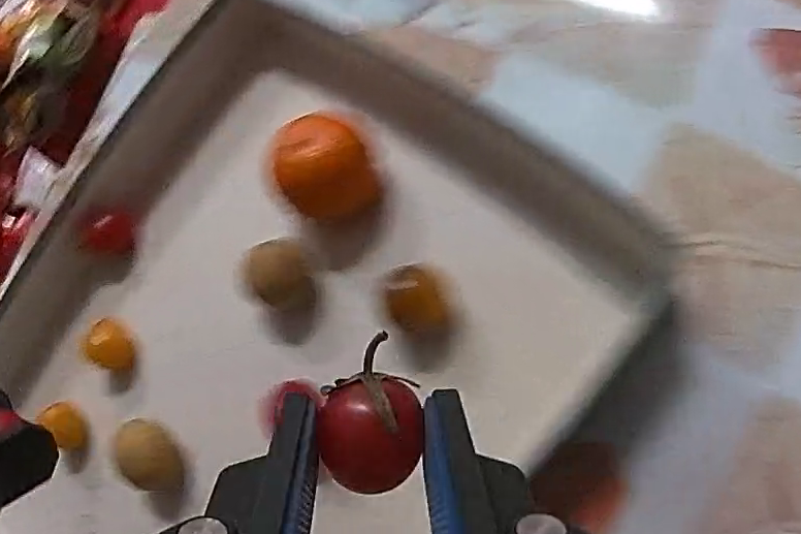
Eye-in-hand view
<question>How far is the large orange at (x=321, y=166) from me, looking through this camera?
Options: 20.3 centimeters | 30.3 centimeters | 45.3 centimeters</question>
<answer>20.3 centimeters</answer>
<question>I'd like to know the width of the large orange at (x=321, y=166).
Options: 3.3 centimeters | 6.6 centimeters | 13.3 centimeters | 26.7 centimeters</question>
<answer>3.3 centimeters</answer>
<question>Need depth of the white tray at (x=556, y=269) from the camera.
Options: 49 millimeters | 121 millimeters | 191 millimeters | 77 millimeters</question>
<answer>191 millimeters</answer>
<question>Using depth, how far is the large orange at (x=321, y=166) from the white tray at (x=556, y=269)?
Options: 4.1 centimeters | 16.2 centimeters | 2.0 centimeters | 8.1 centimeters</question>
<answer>8.1 centimeters</answer>
